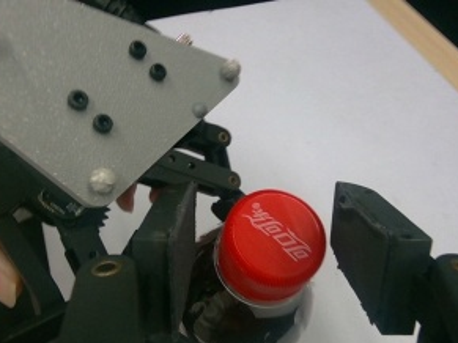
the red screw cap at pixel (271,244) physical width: 1.1 inches
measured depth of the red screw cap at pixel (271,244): 3.3 inches
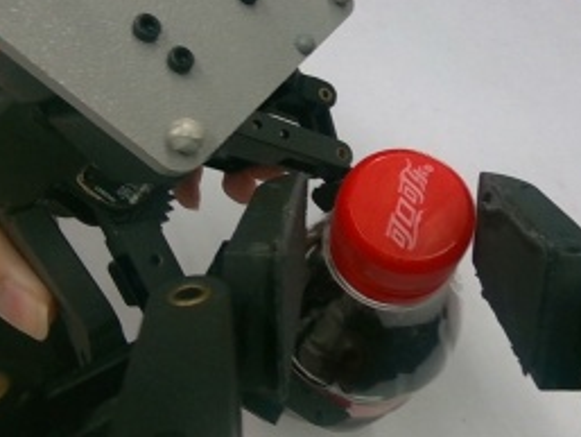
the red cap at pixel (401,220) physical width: 1.2 inches
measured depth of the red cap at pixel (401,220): 4.4 inches
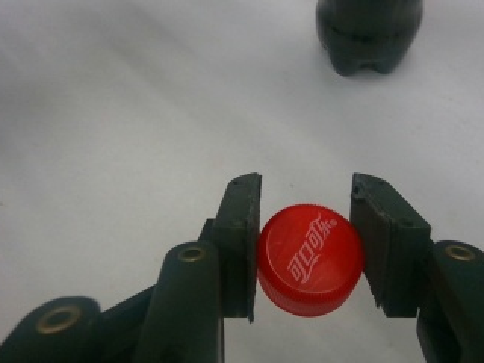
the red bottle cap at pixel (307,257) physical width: 1.1 inches
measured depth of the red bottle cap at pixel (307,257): 3.3 inches
